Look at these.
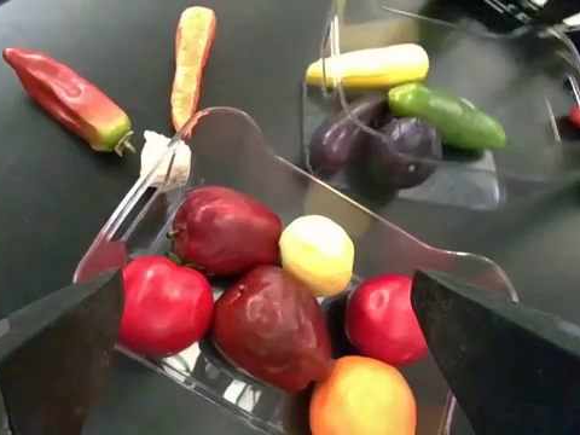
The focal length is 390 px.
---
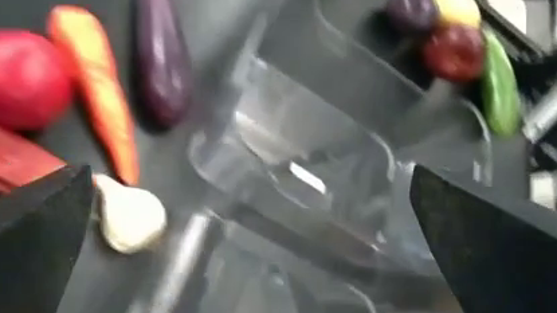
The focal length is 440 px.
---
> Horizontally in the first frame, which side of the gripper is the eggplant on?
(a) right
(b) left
a
